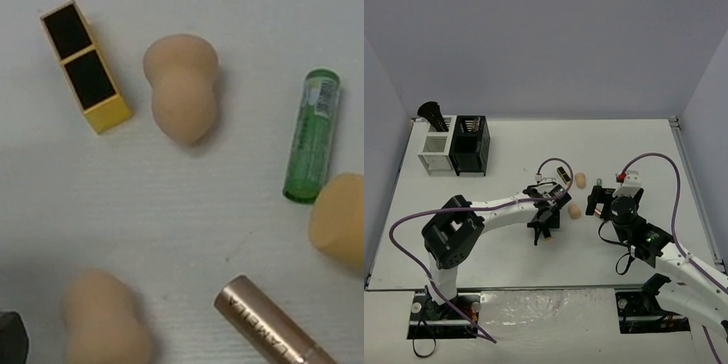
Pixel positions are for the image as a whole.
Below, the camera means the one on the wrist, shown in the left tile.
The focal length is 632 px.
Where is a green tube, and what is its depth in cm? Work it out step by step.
Position in the image: (310, 136)
Endpoints: (301, 202), (327, 71)
Apparent span = sqrt((327 - 301)^2 + (202 - 71)^2) = 134 px
Real span: about 6.7 cm
Distance = focal length * real span / apparent span = 632 * 6.7 / 134 = 31.6 cm
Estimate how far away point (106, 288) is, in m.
0.287
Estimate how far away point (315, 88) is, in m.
0.310
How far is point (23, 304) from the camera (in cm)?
32.0
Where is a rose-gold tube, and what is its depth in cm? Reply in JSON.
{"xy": [291, 351], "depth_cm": 26.8}
